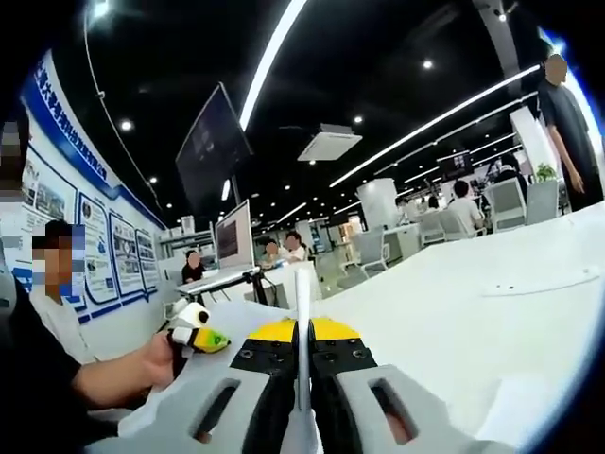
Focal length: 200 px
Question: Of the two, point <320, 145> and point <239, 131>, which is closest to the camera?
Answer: point <239, 131>

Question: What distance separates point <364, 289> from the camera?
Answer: 0.57 m

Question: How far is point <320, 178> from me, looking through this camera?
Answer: 5.11 m

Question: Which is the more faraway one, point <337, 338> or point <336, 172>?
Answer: point <336, 172>

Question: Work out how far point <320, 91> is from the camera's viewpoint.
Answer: 2.26 m

